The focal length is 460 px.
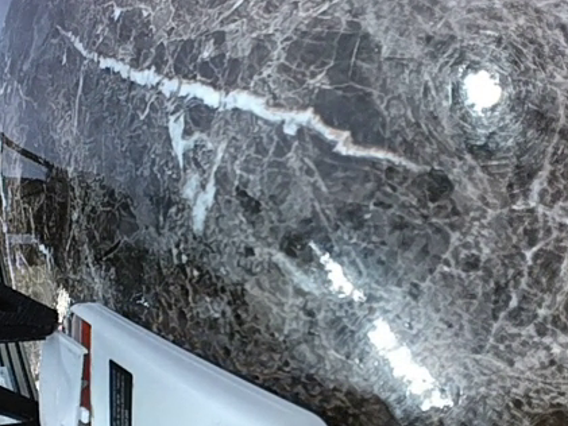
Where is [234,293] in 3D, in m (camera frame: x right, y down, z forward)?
(-0.013, 0.022, 0.123)

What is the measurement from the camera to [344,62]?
103mm

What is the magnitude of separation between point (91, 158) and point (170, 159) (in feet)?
0.230

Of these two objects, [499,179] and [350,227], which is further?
[350,227]

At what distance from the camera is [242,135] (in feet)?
0.413

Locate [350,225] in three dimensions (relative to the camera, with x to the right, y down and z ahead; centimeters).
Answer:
(1.4, 0.3, 9.9)

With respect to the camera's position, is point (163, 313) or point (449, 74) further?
point (163, 313)

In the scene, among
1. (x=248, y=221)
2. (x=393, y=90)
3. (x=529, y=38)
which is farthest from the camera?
(x=248, y=221)

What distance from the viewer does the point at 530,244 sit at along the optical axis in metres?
0.072

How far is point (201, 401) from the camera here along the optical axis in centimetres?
9.9

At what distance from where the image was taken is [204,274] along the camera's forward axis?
13.2 cm

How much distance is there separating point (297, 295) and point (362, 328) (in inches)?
0.76

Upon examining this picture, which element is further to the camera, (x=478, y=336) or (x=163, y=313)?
(x=163, y=313)

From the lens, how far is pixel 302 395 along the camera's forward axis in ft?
0.337

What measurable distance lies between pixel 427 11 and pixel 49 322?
158 millimetres

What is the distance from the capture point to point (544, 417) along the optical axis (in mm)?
66

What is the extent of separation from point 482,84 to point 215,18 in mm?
93

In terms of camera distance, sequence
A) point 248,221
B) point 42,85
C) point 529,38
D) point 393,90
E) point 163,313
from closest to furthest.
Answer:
point 529,38
point 393,90
point 248,221
point 163,313
point 42,85

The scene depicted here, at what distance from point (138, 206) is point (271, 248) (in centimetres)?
7.0

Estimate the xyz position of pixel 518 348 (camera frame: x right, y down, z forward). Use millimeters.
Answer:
(41, 23, 71)

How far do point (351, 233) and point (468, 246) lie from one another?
0.027 metres

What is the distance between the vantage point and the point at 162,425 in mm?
110

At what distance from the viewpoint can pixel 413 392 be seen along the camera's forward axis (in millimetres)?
84
